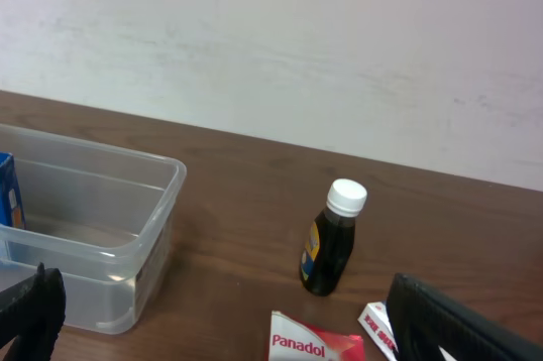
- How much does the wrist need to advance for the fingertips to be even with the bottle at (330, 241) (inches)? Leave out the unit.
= 6.6
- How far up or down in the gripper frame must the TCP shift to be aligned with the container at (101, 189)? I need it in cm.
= down 7.5
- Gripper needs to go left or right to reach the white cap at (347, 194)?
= right
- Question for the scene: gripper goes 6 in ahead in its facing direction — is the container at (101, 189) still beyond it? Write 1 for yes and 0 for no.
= 1
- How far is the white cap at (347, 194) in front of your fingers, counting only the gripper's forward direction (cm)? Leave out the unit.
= 17.0
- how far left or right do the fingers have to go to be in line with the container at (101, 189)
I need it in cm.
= left 12.5
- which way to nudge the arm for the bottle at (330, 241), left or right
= right
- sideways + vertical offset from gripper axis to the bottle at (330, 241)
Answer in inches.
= right 3.6 / down 3.9
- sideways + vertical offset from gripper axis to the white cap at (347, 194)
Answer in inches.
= right 3.9 / down 2.1
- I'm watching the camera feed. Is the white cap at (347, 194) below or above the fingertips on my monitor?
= above
